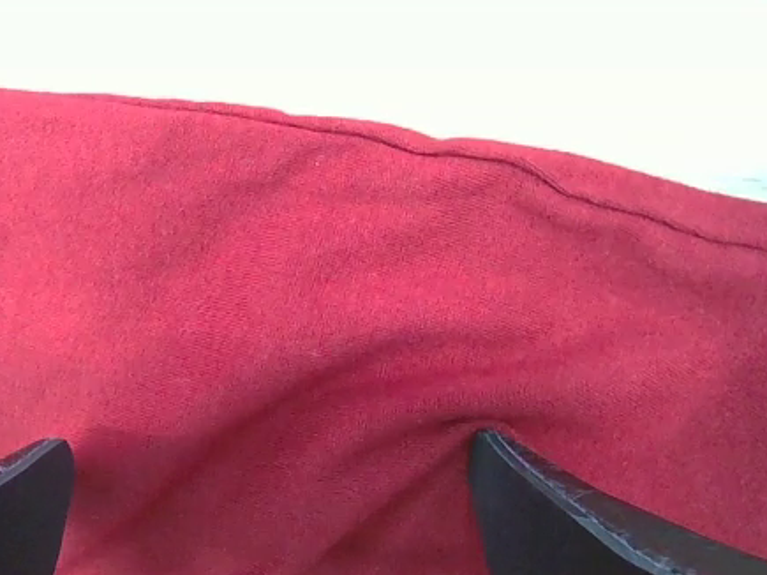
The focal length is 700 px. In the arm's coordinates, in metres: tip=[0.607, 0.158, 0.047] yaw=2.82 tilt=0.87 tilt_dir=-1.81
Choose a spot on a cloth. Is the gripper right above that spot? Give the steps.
Cloth: at (272, 316)
Spot straight below the gripper: (272, 447)
Error right in the picture ≈ 0.001 m
Error up in the picture ≈ 0.029 m
Picture right, in the arm's axes = (cos(yaw), sin(yaw)) = (cos(2.82), sin(2.82)) = (-0.949, 0.316)
Picture up, in the arm's axes = (-sin(yaw), cos(yaw)) = (-0.316, -0.949)
Move = error right × picture right + error up × picture up = 0.001 × (-0.949, 0.316) + 0.029 × (-0.316, -0.949) = (-0.010, -0.027) m
Target = tip + move = (0.607, 0.158) + (-0.010, -0.027) = (0.597, 0.131) m
Length of the move = √((-0.010)² + (-0.027)²) = 0.029 m
Lined up (within 0.02 m)? 0.029 ≥ 0.02, so no
